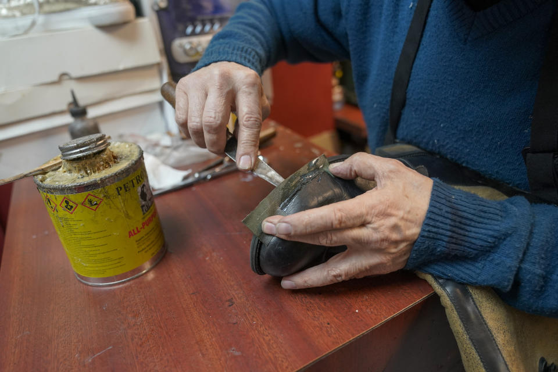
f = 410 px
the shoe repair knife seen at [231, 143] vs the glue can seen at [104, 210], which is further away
The shoe repair knife
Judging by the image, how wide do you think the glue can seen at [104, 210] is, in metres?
0.091 m
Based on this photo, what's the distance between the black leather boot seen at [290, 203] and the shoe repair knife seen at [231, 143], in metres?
0.131 m
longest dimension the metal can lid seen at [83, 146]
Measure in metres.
0.041 m
